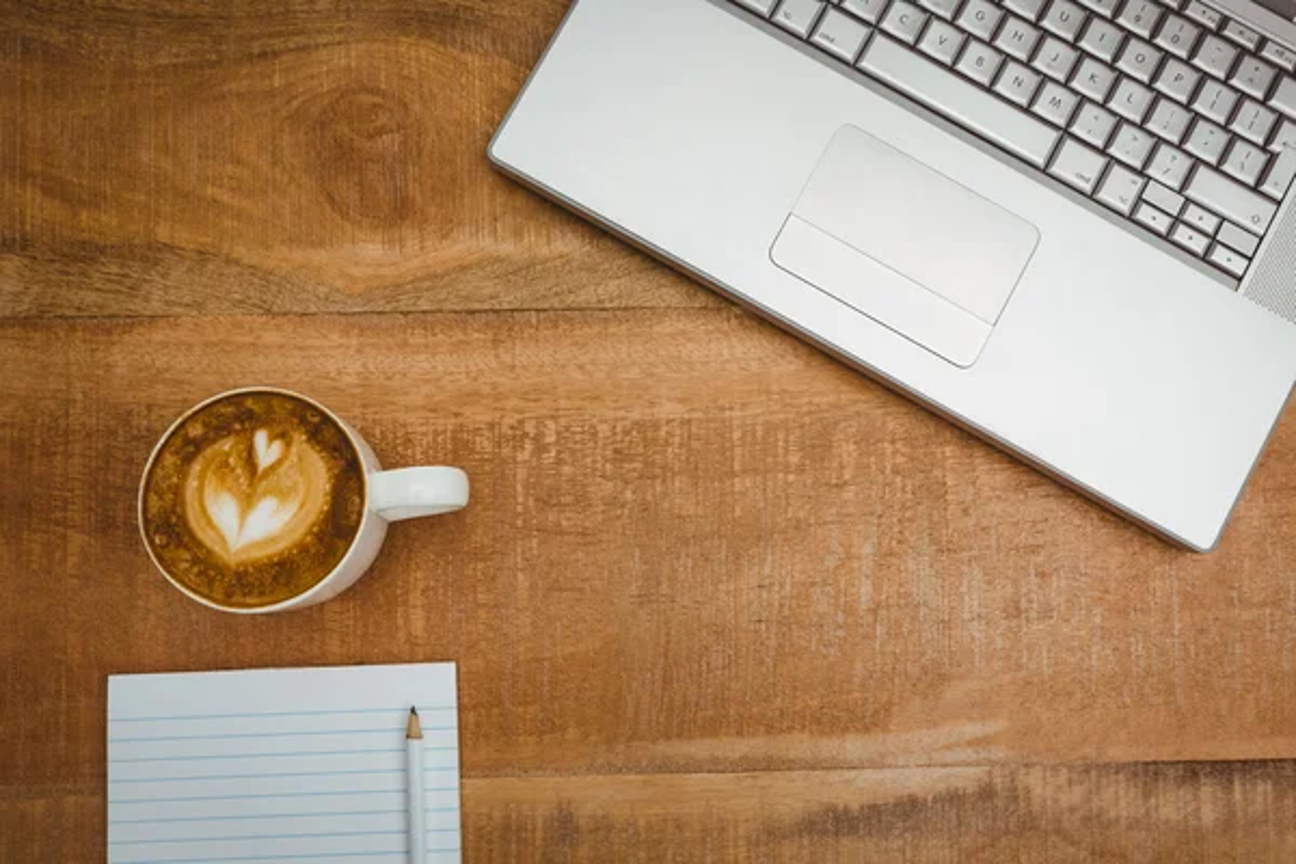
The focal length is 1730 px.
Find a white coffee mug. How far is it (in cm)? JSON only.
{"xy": [376, 513], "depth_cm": 70.7}
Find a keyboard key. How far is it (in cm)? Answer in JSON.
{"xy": [960, 100], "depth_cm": 74.1}
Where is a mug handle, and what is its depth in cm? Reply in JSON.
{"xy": [417, 493], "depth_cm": 69.8}
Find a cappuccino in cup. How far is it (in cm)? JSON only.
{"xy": [275, 502], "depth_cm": 70.9}
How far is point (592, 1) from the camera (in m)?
0.755
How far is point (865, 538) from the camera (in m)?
0.768
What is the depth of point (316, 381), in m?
0.772
